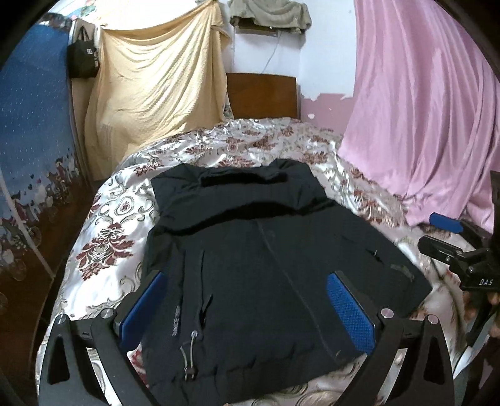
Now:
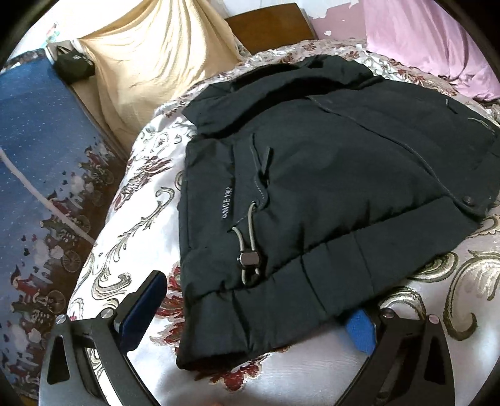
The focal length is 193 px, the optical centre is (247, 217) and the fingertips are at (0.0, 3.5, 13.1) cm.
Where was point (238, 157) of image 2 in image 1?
[187, 277]
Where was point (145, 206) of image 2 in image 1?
[111, 291]
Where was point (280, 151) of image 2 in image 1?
[217, 300]
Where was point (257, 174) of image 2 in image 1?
[198, 311]
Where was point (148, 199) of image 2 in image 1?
[114, 284]
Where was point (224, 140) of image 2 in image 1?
[179, 242]
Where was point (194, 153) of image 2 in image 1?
[154, 254]
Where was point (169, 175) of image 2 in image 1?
[131, 264]
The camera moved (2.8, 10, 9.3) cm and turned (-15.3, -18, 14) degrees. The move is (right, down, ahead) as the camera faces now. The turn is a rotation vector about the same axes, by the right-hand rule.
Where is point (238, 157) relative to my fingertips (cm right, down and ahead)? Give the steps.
Match in image 1: (187, 277)
Lens distortion: too large to triangulate
Depth ≈ 21.5 cm
Right of the camera ≈ -1.0 cm
Down from the camera ≈ -7.0 cm
Offset = (right, down, depth) - fingertips = (-1.0, -7.0, 21.5) - (0.0, 3.5, 13.1) = (-1.0, -10.5, 8.4) cm
If I closed now, would that point be between the fingertips? no
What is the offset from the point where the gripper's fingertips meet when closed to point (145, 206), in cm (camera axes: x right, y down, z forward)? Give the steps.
Match in image 1: (111, 291)
Lens distortion: too large to triangulate
Depth ≈ 23.5 cm
Right of the camera ≈ -13.9 cm
Down from the camera ≈ -1.6 cm
Offset = (right, down, depth) - fingertips = (-13.9, -1.6, 23.5) - (0.0, 3.5, 13.1) = (-13.9, -5.1, 10.4) cm
If I closed now, would that point be between the fingertips? no
